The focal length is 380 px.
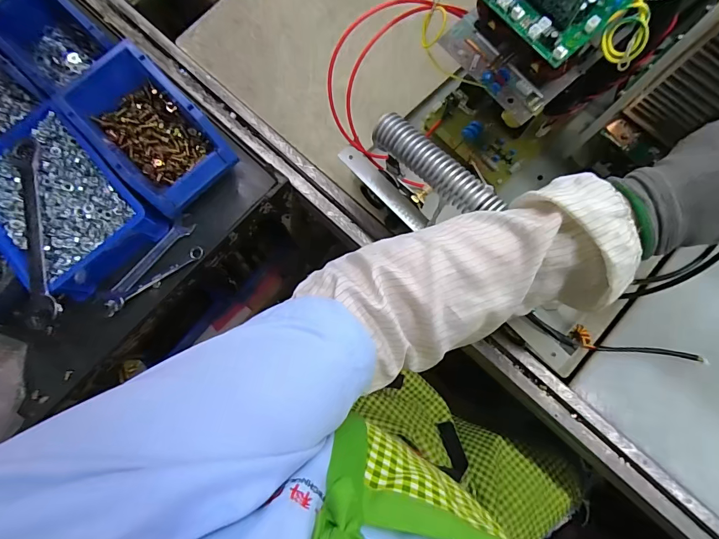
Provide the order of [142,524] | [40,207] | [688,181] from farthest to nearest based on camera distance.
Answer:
[40,207], [688,181], [142,524]

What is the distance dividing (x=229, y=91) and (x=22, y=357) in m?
0.417

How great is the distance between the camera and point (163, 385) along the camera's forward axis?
19.5cm

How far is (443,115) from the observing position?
0.472m

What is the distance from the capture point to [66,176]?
0.447 meters

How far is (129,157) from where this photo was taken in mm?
469

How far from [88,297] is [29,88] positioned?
254 mm

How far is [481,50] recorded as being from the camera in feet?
1.244

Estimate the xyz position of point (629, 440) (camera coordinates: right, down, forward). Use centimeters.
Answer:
(31.3, 19.9, 43.9)

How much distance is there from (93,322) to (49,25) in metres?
0.400

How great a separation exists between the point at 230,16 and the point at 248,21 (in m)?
0.028

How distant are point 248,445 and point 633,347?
47.6 cm

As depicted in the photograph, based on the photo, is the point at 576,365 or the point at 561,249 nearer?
the point at 561,249

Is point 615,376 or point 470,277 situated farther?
point 615,376

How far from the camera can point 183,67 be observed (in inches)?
21.00

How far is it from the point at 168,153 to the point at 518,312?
1.471 feet

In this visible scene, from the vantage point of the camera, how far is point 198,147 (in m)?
0.475

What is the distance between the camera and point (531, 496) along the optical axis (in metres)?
0.549

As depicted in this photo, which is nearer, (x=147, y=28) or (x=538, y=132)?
(x=538, y=132)

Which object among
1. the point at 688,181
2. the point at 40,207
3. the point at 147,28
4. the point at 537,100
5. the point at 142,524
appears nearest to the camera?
the point at 142,524

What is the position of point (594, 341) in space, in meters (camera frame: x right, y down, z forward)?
(0.286, 0.088, 0.462)

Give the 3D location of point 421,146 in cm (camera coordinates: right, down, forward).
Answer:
(5.6, -11.1, 34.2)

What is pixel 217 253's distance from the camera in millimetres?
478
